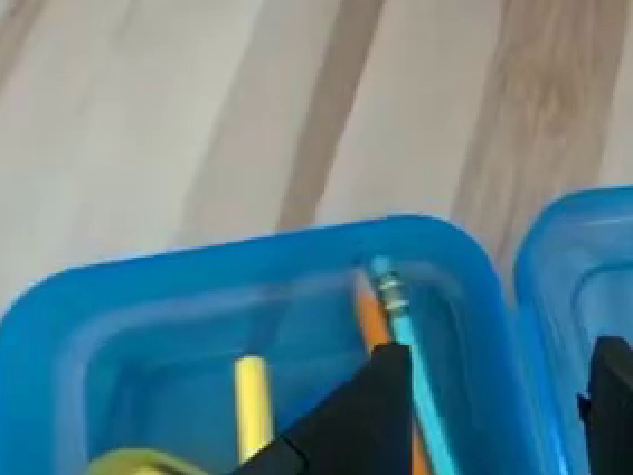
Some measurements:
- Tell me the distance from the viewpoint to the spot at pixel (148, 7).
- 0.280 m
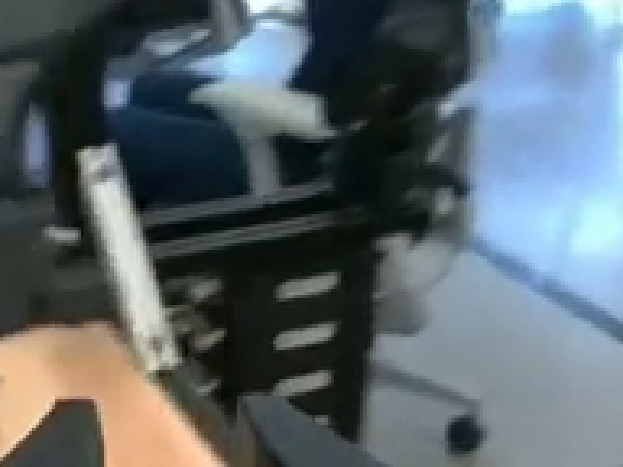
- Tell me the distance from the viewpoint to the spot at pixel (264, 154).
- 1.573 m
